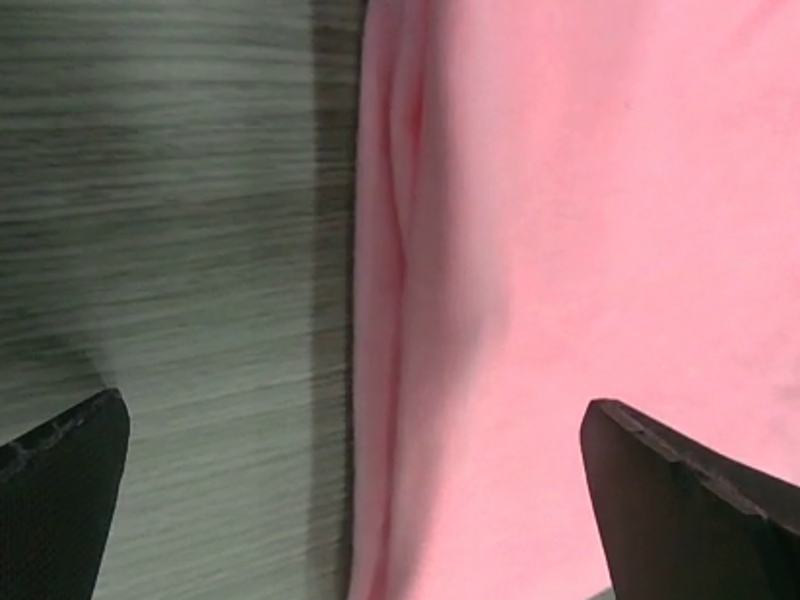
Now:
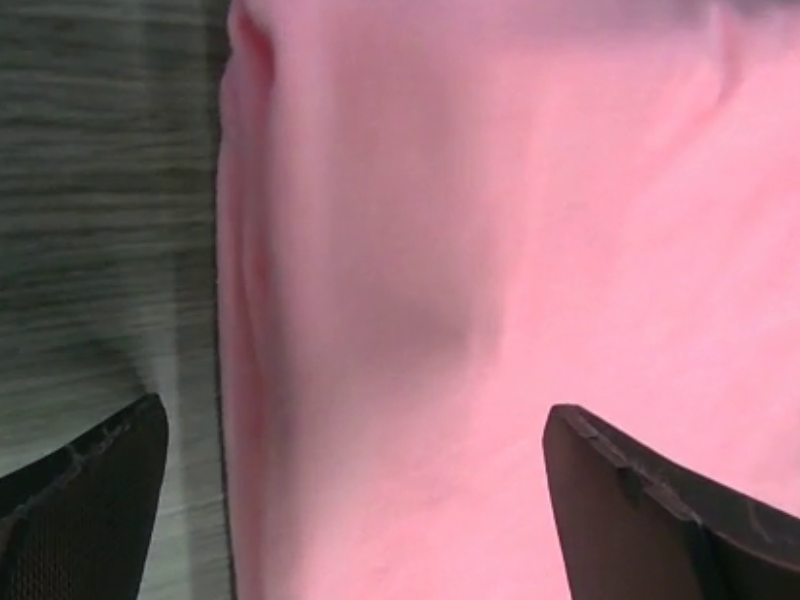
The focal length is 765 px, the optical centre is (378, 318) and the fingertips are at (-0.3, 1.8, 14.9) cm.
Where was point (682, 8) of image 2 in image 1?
out of view
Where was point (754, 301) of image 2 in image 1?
out of view
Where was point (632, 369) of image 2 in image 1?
[706, 251]
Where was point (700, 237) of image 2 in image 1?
[768, 122]
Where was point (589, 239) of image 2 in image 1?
[678, 114]
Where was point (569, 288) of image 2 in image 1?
[659, 162]
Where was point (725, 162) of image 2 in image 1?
[793, 47]
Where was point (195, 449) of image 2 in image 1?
[324, 315]
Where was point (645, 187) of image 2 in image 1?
[726, 66]
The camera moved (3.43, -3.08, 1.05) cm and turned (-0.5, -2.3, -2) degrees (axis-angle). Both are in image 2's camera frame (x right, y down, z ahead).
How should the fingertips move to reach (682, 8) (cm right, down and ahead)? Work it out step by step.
In image 1: out of view, so can't triangulate
Estimated depth ≈ 15.4 cm
Right of the camera = (x − centre x) × depth / focal length = (682 − 378) × 15.4 / 765 = 6.1 cm
Down from the camera = (y − centre y) × depth / focal length = (8 − 318) × 15.4 / 765 = -6.2 cm
From the fingertips = (right, down, depth) − fingertips = (6.1, -6.2, 15.4) − (-0.3, 1.8, 14.9) = (6.4, -8.0, 0.5) cm
Would closing now pinch that exact spot? no
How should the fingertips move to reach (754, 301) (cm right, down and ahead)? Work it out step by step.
In image 1: out of view, so can't triangulate
Estimated depth ≈ 21.2 cm
Right of the camera = (x − centre x) × depth / focal length = (754 − 378) × 21.2 / 765 = 10.4 cm
Down from the camera = (y − centre y) × depth / focal length = (301 − 318) × 21.2 / 765 = -0.5 cm
From the fingertips = (right, down, depth) − fingertips = (10.4, -0.5, 21.2) − (-0.3, 1.8, 14.9) = (10.7, -2.3, 6.3) cm
Would closing now pinch that exact spot? no
